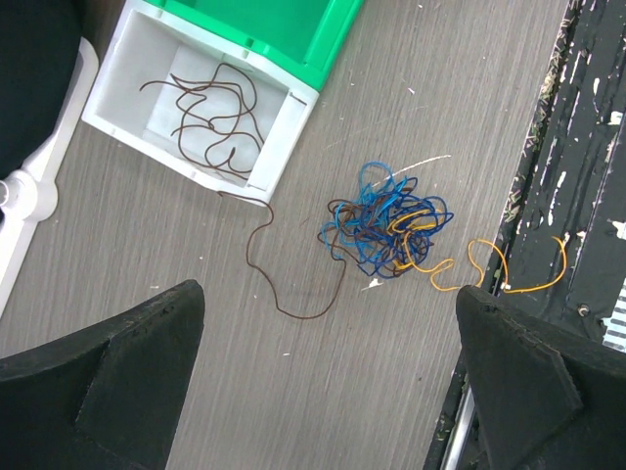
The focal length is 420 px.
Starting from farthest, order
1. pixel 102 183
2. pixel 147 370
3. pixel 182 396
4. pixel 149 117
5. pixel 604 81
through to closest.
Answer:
1. pixel 102 183
2. pixel 149 117
3. pixel 604 81
4. pixel 182 396
5. pixel 147 370

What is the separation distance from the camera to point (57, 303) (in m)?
0.514

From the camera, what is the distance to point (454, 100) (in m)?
0.393

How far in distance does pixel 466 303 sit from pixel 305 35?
36.4 centimetres

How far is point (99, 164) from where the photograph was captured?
1.600 ft

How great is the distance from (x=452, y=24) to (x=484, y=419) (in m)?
0.378

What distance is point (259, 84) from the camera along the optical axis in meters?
0.428

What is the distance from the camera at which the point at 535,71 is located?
37.4 centimetres

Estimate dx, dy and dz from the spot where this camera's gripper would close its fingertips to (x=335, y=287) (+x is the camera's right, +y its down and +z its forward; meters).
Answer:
(0.018, 0.035, 0.282)

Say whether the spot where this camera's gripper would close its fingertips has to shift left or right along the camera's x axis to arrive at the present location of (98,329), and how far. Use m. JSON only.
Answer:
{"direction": "left", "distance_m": 0.055}

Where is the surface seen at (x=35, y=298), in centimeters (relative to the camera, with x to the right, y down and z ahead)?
(-33.2, 7.6, 52.1)

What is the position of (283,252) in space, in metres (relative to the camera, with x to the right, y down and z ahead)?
(-0.030, 0.018, 0.442)

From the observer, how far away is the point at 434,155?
400 millimetres

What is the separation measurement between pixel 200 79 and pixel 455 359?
384mm

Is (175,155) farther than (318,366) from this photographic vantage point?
No

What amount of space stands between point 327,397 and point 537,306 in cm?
22.8

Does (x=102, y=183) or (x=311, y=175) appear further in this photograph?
(x=102, y=183)

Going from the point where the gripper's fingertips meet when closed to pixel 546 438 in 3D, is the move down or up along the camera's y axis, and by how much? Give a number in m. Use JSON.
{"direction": "down", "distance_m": 0.022}

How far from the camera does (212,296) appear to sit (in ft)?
1.525

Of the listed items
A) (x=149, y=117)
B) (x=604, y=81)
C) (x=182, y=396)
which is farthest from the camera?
(x=149, y=117)

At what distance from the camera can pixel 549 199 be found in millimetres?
377

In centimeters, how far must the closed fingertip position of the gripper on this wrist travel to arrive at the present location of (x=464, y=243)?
28.6

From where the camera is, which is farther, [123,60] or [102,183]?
[102,183]

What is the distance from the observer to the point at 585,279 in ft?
1.217

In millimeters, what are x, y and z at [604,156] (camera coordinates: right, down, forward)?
(261, -71, 362)

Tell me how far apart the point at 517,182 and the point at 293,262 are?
231 millimetres

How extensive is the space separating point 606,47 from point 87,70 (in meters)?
0.515
